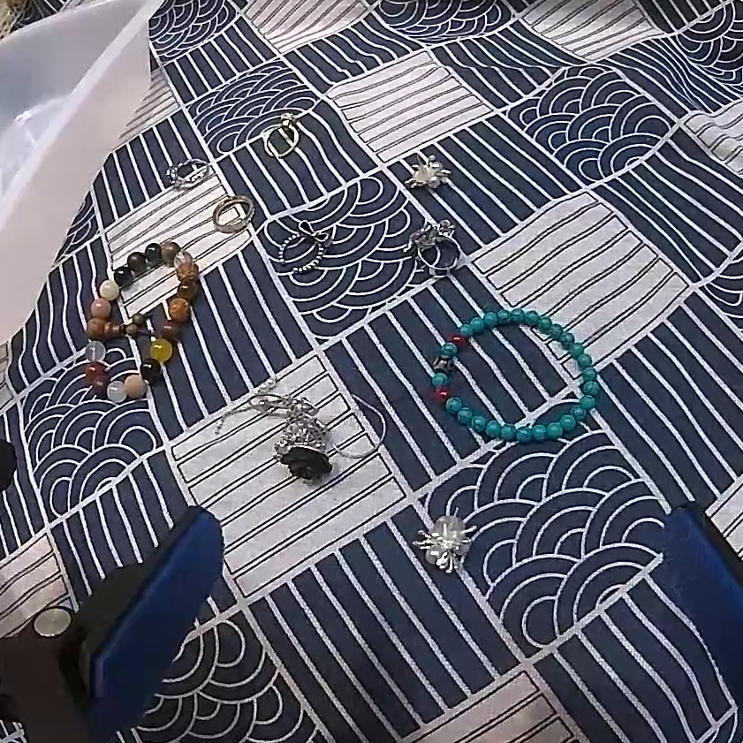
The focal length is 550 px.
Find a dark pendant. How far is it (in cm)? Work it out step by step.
Location: (306, 464)
Edges: (280, 455), (330, 471)
Size in pixels = sqrt((330 - 280)^2 + (471 - 455)^2) = 52 px
Real size ≈ 1.9 cm
Depth = focal length * real size / size in pixels = 550 * 1.9 / 52 = 20.1 cm
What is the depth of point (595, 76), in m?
0.280
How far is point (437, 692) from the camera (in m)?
0.161
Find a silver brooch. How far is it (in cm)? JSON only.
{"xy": [443, 543], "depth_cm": 17.7}
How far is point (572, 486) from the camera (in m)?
0.192
